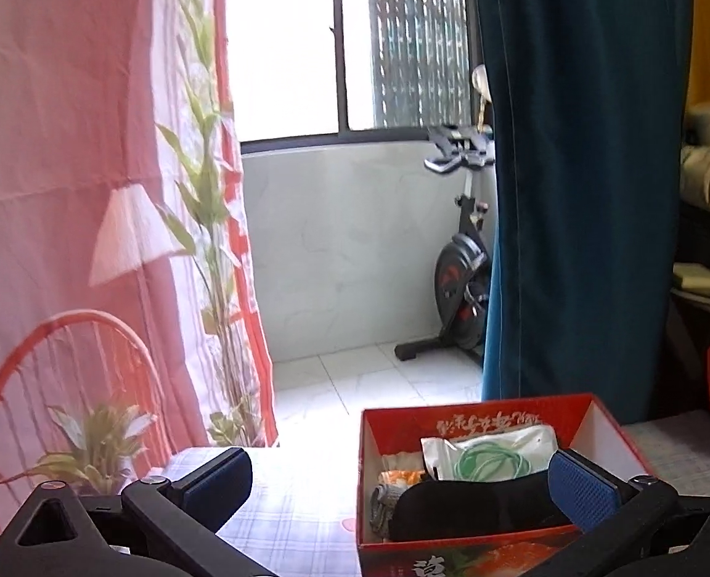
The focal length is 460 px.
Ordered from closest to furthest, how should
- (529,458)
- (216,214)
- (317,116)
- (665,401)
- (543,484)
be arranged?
1. (543,484)
2. (529,458)
3. (665,401)
4. (216,214)
5. (317,116)

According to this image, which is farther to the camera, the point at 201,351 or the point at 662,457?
the point at 201,351

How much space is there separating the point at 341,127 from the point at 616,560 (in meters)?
2.24

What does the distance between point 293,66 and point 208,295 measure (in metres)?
1.57

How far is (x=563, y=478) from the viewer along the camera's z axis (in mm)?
112

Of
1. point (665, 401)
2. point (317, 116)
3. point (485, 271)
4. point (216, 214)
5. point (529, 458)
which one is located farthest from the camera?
point (317, 116)

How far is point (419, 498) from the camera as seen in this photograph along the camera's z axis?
0.39 m

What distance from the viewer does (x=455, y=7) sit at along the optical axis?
7.125 feet

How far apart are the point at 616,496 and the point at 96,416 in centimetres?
58.6

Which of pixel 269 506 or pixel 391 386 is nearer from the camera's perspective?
pixel 269 506

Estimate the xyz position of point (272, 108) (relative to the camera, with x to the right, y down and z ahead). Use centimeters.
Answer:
(-40.5, -86.4, 206.2)

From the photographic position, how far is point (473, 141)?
6.045 feet

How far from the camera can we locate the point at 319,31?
6.610 feet

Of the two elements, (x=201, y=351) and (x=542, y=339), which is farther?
(x=201, y=351)

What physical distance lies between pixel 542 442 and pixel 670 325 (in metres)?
0.53

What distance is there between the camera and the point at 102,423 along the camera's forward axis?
0.52 metres

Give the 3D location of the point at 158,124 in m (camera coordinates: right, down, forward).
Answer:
(-0.329, -0.279, 0.685)

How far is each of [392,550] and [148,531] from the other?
0.32 m

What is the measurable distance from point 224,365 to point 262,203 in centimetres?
123.3

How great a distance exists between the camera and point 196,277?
2.771 feet

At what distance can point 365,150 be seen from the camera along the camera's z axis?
2.11m

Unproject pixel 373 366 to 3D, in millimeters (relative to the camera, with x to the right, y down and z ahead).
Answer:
(82, 357, 2092)

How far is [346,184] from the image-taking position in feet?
6.95
